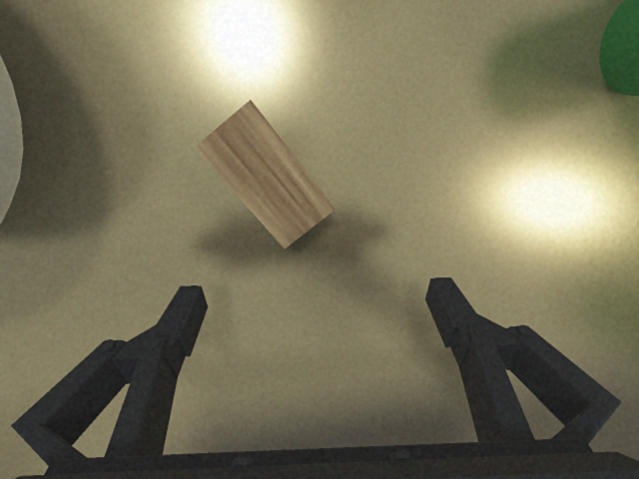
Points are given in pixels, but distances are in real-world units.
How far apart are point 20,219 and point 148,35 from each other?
0.357ft

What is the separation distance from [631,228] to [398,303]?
0.153 meters

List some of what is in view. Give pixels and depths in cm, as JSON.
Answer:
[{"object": "block", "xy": [265, 175], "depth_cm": 12.0}]

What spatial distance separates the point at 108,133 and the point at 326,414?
0.210m

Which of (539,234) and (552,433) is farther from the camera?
(552,433)

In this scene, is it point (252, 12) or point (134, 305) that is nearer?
point (252, 12)

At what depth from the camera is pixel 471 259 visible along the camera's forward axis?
0.184 meters

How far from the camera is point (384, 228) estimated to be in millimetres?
172

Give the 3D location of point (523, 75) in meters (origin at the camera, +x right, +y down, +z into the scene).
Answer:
(0.104, -0.084, 0.155)

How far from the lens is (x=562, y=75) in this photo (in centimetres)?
15.7

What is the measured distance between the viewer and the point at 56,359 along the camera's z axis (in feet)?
0.572

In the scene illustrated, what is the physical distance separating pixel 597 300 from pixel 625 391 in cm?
9.4

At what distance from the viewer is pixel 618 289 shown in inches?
7.97

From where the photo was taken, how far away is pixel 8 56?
0.426 feet

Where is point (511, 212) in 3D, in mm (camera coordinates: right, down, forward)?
(112, -16, 177)

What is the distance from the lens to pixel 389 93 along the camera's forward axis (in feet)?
0.494

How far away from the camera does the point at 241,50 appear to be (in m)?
0.138

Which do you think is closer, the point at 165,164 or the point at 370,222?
the point at 165,164
